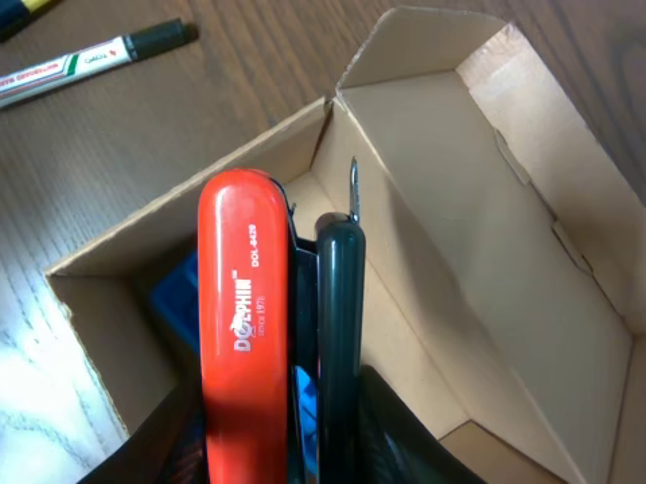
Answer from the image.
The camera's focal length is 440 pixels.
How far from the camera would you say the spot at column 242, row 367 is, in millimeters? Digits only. 76
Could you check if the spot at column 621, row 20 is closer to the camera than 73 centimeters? yes
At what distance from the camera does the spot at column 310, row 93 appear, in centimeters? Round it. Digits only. 28
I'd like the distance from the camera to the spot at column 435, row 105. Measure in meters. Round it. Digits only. 0.24
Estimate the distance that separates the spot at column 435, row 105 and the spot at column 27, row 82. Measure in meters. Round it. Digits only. 0.24
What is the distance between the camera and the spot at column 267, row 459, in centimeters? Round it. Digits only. 8
